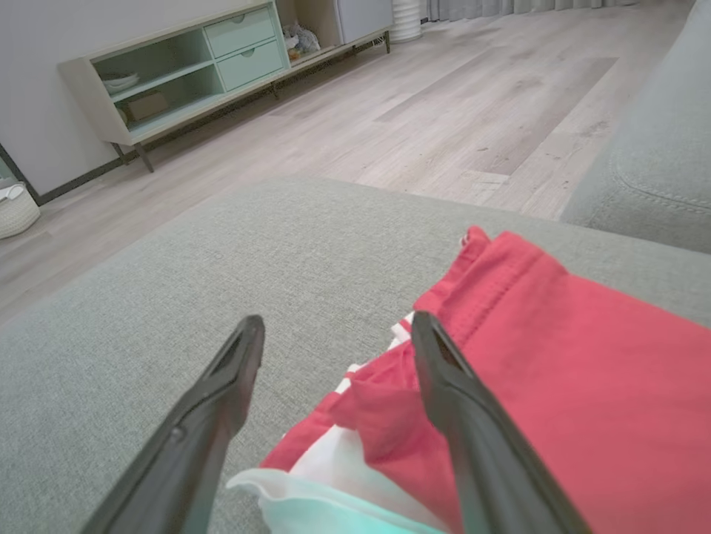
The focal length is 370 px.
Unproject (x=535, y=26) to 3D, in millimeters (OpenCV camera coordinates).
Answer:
(1175, -1569, 2538)

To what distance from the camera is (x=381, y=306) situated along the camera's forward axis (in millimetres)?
213

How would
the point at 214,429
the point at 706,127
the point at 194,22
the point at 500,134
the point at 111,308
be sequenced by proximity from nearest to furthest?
1. the point at 214,429
2. the point at 111,308
3. the point at 706,127
4. the point at 500,134
5. the point at 194,22

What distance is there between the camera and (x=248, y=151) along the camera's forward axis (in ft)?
5.415

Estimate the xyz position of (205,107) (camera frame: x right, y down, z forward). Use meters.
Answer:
(-0.720, -0.760, 1.762)

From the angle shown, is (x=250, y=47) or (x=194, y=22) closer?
(x=194, y=22)

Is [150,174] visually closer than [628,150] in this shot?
No

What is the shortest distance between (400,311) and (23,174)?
212.3 cm

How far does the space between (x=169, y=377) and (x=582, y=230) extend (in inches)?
11.34

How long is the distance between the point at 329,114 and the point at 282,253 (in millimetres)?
1714

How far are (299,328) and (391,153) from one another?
47.82 inches

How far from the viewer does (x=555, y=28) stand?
2383 millimetres

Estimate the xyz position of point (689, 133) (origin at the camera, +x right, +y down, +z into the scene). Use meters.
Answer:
(0.323, -0.129, 0.370)

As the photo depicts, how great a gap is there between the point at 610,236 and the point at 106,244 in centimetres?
141.9

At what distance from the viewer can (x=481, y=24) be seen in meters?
2.894

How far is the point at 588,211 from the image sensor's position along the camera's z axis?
39.2cm

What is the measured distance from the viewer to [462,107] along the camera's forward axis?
61.30 inches

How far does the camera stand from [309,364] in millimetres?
186

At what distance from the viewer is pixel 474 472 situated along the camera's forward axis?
0.064 meters

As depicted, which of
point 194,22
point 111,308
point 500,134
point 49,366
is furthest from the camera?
point 194,22

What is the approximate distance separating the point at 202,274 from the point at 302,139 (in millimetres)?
1466

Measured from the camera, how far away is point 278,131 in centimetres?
178.7

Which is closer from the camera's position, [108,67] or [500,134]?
[500,134]
